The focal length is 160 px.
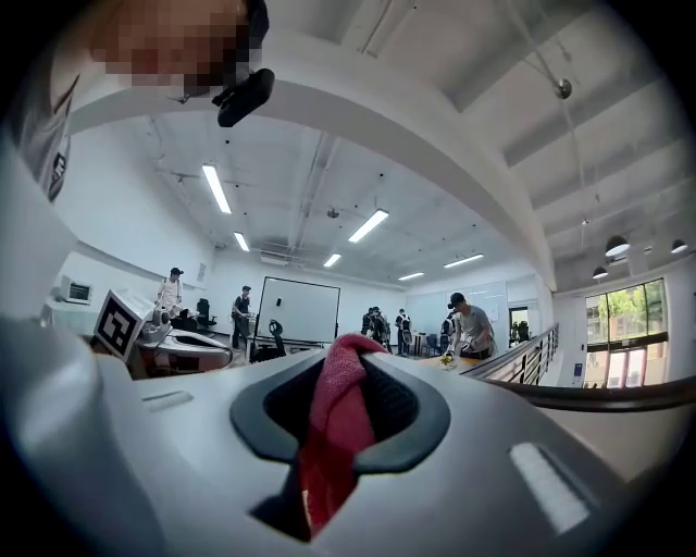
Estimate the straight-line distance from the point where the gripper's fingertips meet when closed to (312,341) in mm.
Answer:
2615

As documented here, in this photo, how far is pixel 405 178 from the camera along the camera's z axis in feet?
9.216

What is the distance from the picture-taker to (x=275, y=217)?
3.976 metres

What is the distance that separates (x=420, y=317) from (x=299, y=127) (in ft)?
22.598

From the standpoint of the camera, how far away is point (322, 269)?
6063mm

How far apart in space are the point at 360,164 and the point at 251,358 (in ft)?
12.855

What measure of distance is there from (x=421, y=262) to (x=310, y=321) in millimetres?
5789

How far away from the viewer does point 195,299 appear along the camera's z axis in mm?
4357

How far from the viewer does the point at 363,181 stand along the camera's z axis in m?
2.972

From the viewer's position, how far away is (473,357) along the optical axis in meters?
1.773

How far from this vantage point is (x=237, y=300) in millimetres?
3819

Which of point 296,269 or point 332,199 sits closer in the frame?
point 332,199

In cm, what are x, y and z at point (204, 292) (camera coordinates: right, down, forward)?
(-509.1, 67.1, 479.9)

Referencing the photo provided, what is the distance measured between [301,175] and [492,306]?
6299mm

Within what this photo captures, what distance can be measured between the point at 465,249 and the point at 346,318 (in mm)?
5023

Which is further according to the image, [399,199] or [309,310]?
[399,199]

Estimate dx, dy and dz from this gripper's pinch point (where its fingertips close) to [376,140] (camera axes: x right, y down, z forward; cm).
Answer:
(17.3, -78.5, 64.7)

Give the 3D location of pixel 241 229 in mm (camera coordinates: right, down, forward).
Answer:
(-3246, -1378, 4492)

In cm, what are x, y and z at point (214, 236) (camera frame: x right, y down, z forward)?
(-457.3, -127.7, 472.0)

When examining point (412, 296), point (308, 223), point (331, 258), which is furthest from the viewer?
point (412, 296)

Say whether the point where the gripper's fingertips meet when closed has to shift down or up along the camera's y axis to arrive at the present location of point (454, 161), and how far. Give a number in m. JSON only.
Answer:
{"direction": "up", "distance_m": 0.744}

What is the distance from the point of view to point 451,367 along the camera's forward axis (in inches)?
57.49

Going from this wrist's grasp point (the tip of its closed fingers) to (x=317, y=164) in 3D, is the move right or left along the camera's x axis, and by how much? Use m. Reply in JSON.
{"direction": "left", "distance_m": 0.498}

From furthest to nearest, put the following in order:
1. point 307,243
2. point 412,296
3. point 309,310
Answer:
point 412,296 → point 307,243 → point 309,310

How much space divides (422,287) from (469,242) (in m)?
2.645

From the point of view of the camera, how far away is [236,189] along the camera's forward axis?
2932mm
